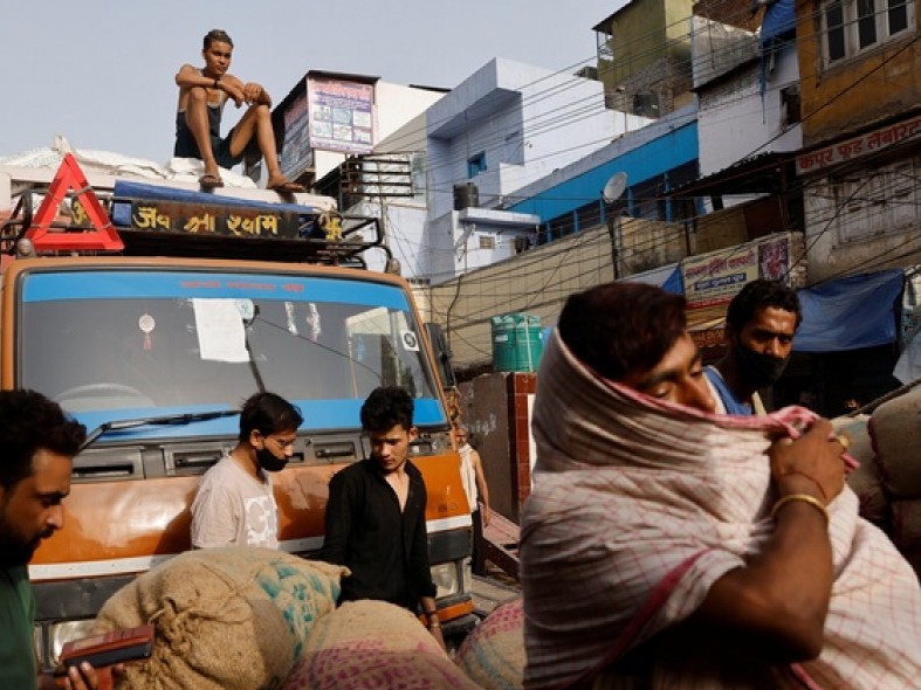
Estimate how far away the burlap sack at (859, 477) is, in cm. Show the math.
Endpoints: (854, 415), (877, 525)
Actual span ≈ 29.0 cm
Span in pixels = sqrt((877 - 854)^2 + (525 - 415)^2) = 112 px
Focal length ≈ 910 px
Distance = focal length * actual span / span in pixels = 910 * 29.0 / 112 = 235.6 cm
